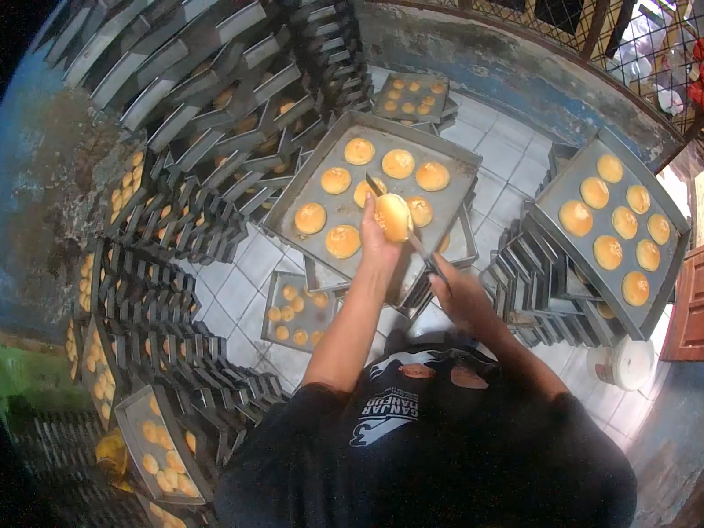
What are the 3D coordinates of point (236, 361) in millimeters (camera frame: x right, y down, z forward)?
(-813, 665, 1669)

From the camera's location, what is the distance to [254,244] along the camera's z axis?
1.777 m

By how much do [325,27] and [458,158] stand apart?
1.193 meters

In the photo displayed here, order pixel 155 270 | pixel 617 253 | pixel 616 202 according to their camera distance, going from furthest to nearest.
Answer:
pixel 155 270 → pixel 616 202 → pixel 617 253

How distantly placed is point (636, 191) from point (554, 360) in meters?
1.168

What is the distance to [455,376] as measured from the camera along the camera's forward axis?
1.111 feet

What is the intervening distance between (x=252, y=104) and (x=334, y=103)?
3.261 ft

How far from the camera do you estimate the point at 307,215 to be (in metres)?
0.710

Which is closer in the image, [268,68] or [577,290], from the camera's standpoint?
[577,290]

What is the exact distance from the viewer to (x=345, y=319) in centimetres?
43.3

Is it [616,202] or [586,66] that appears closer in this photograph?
[616,202]

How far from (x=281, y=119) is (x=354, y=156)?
264 millimetres

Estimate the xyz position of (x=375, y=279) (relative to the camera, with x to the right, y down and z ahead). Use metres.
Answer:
(0.040, 0.026, 0.461)

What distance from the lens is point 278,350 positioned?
4.932 feet

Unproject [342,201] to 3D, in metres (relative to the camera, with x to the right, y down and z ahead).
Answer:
(-0.029, -0.172, 0.741)

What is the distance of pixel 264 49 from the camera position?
1.710ft

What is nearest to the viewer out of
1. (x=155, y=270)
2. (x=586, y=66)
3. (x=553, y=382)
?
(x=553, y=382)

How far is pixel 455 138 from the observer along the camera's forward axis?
5.378 ft

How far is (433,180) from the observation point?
25.60 inches

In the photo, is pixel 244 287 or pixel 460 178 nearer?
pixel 460 178

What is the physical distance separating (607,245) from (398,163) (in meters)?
0.587

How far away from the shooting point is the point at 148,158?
0.983 meters

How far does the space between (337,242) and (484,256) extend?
3.577ft
